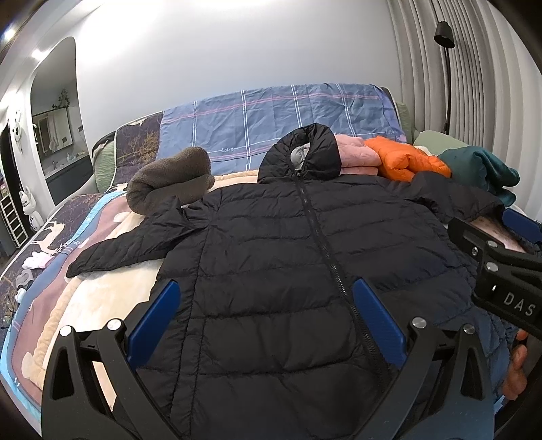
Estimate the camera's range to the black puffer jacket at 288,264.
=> 265 mm
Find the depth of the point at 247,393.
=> 128 mm
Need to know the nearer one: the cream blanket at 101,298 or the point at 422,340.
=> The point at 422,340
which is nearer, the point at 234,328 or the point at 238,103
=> The point at 234,328
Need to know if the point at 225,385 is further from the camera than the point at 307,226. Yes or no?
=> No
